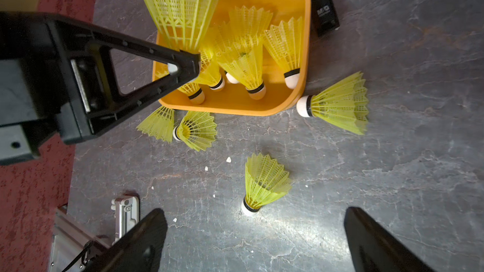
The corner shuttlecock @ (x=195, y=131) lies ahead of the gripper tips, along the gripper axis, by 22.3 centimetres.
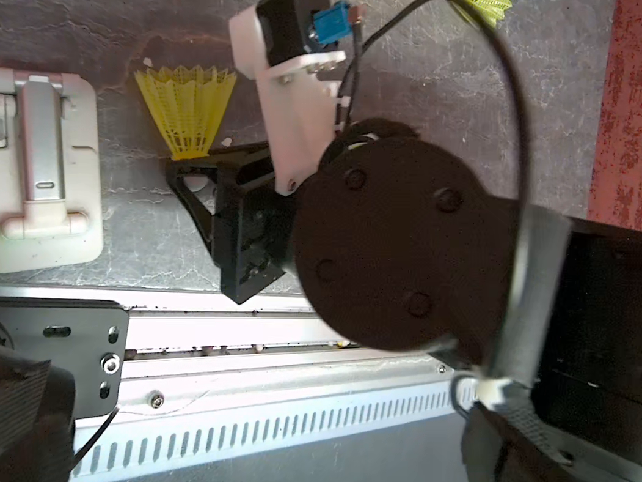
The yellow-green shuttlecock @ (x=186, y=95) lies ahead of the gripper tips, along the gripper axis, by 21.0 centimetres.
